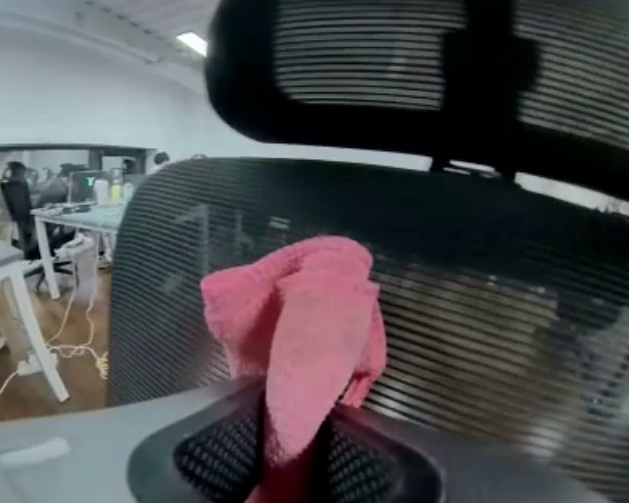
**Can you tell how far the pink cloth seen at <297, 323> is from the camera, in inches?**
It's about 3.3 in away.

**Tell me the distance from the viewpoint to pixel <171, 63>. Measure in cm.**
Close to 249.3 cm.

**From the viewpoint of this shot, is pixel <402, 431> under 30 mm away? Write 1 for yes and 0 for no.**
0

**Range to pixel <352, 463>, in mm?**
Its depth is about 62 mm.

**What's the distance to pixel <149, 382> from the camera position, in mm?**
About 145 mm from the camera.

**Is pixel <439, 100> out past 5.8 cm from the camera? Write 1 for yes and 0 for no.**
1

